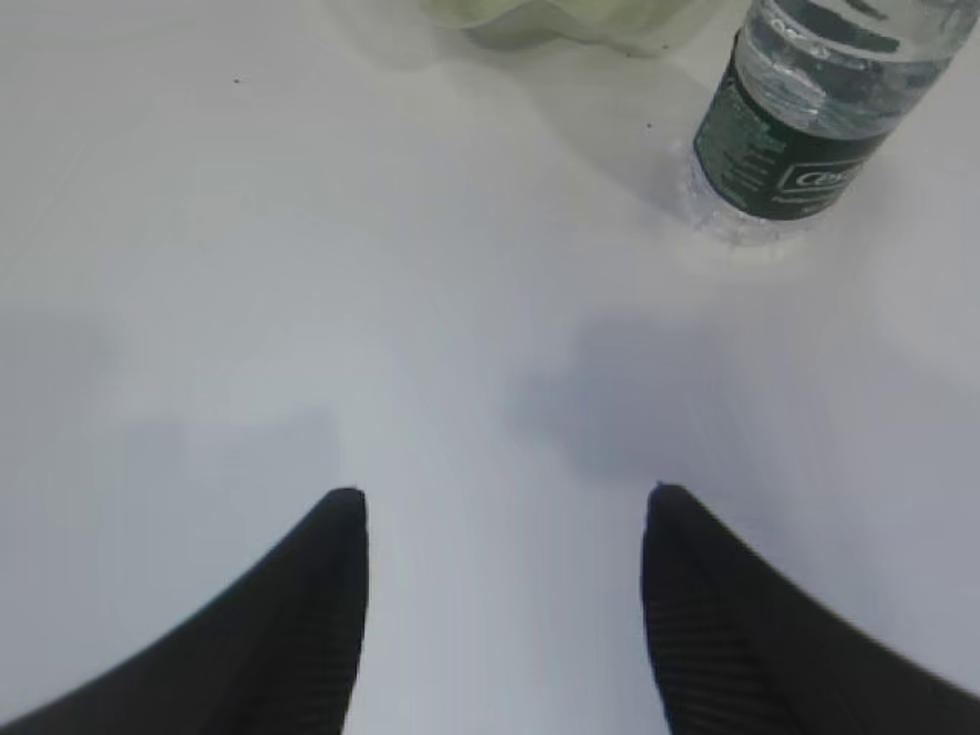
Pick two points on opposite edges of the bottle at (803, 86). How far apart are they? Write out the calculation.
True size ≈ 5.7 cm
Endpoints: (735, 39), (883, 142)
Size in the image = √((883 - 735)² + (142 - 39)²) = 180 px
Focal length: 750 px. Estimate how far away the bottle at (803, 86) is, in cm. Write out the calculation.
Depth = focal length · true size / size in the image = 750 · 5.7 / 180 = 23.8 cm
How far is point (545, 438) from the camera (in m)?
0.288
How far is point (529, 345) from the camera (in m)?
0.301
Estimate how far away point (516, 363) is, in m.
0.298
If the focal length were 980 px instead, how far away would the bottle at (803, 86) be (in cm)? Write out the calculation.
Depth = focal length · true size / size in the image = 980 · 5.7 / 180 = 31.0 cm
